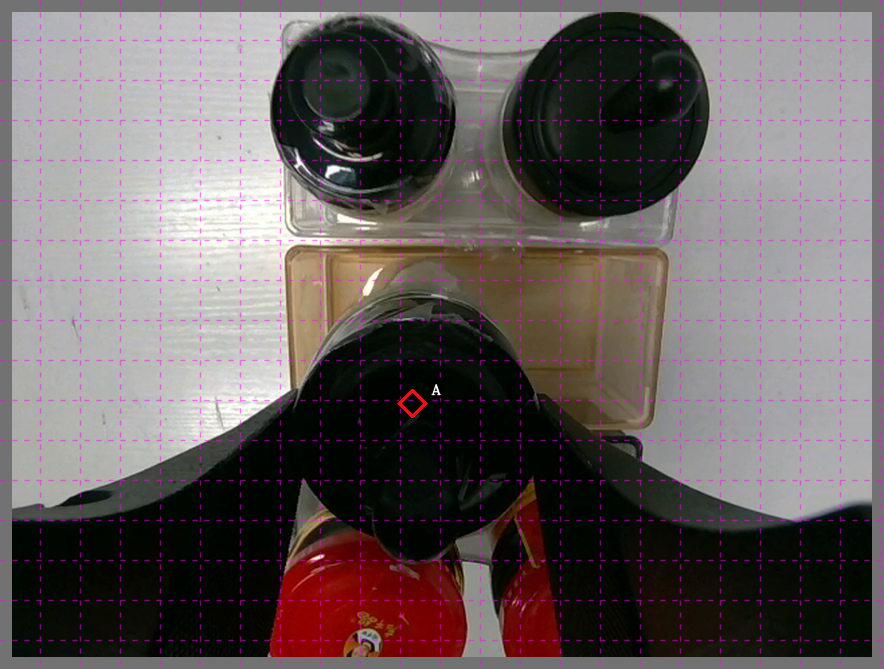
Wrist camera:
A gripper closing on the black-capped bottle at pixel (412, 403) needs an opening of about 6 centimeters.
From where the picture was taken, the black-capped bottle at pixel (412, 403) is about 12 centimeters away.
